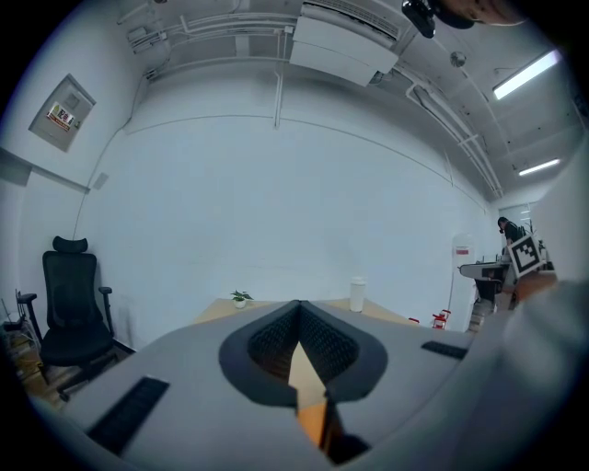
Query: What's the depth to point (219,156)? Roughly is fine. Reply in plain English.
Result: The camera is separated from point (219,156) by 825 mm.
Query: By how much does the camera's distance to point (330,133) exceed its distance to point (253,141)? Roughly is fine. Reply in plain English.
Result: The distance from the camera to point (330,133) exceeds that to point (253,141) by 134 mm.
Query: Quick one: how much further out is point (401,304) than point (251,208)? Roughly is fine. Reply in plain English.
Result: The distance from the camera to point (401,304) exceeds that to point (251,208) by 162 mm.
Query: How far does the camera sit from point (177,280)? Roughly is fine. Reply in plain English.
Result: From the viewpoint of this photo, point (177,280) is 706 mm away.
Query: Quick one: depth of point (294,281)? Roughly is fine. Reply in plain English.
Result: Looking through the camera, point (294,281) is about 854 mm away.
